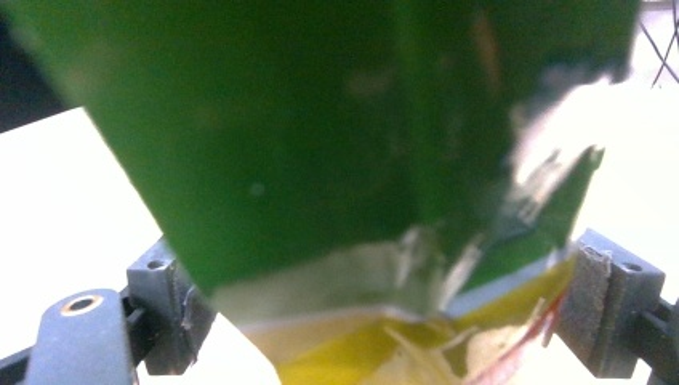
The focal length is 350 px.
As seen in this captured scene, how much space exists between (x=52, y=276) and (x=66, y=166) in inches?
7.55

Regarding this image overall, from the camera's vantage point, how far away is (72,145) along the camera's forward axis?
1.323ft

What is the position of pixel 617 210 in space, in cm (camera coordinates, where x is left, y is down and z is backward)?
(-17.1, 1.1, -21.2)

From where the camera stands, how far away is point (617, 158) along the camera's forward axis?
26.7 cm

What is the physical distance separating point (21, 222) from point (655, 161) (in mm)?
481

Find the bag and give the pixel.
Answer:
[345, 145]

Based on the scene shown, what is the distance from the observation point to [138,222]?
0.824ft

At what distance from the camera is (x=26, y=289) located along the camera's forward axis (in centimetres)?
20.0

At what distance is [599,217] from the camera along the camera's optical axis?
209mm

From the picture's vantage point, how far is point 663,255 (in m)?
0.178

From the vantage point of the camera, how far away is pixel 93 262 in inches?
8.51

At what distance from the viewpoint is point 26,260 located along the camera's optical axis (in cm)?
22.4

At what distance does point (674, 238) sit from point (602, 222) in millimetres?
32

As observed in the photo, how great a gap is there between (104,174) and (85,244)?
0.393 ft

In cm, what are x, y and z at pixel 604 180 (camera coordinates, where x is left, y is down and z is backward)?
(-18.6, -0.8, -24.2)

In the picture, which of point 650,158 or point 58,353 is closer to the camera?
point 58,353
